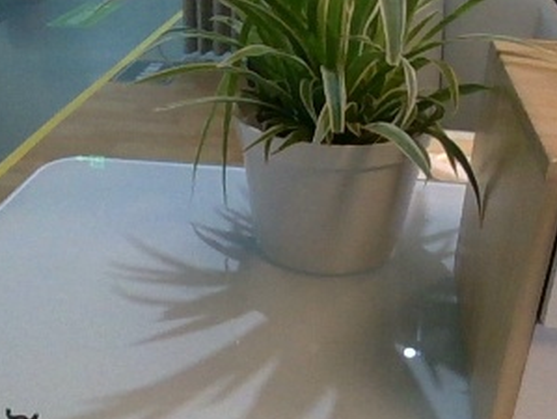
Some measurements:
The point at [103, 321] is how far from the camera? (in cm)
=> 59.8 cm
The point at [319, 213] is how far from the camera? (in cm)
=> 62.6 cm
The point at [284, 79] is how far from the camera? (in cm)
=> 59.9 cm
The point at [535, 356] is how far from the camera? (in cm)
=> 39.8 cm
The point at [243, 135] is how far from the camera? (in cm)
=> 63.2 cm
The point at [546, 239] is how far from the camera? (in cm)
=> 37.1 cm
